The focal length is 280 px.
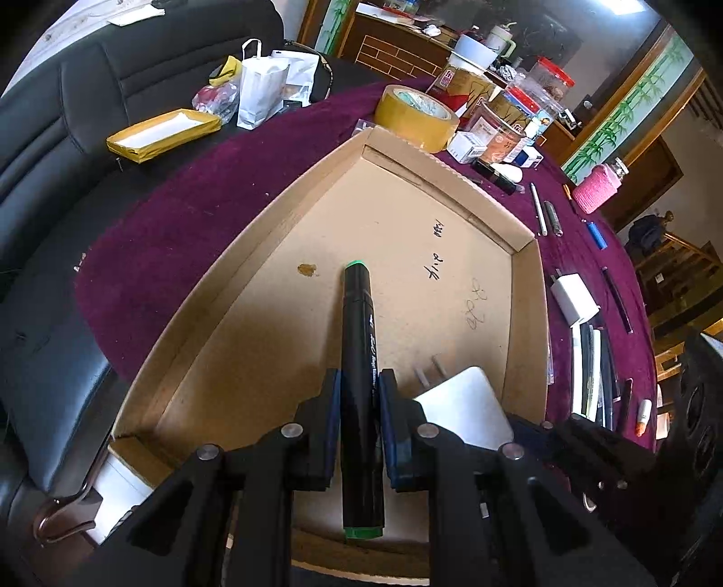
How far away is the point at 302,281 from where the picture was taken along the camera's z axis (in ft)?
0.552

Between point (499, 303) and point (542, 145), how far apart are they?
125.6 centimetres

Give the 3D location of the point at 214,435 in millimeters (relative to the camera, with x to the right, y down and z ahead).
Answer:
(-72, 66, 113)

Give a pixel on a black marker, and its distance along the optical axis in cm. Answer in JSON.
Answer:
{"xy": [357, 316], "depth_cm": 14.0}

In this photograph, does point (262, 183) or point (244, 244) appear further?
point (262, 183)

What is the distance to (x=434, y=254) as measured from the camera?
0.219 meters

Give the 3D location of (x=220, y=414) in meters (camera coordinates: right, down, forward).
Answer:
(-0.070, 0.056, 0.119)

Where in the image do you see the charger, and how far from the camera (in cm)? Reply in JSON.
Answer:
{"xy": [466, 406], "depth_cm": 12.3}

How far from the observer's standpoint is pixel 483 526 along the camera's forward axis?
4.1 cm

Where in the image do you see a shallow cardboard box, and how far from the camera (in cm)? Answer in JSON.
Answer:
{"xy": [526, 316], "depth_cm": 20.8}

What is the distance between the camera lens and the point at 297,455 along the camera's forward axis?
7.2 centimetres

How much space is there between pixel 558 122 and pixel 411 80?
92.1 cm

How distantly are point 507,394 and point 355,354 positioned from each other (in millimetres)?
135

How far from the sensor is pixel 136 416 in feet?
0.270

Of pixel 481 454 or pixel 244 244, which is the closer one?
pixel 481 454

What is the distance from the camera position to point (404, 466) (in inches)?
2.60

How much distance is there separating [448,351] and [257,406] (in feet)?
0.416

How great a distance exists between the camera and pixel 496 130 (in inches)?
11.87

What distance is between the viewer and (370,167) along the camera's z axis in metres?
0.249

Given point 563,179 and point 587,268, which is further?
point 563,179
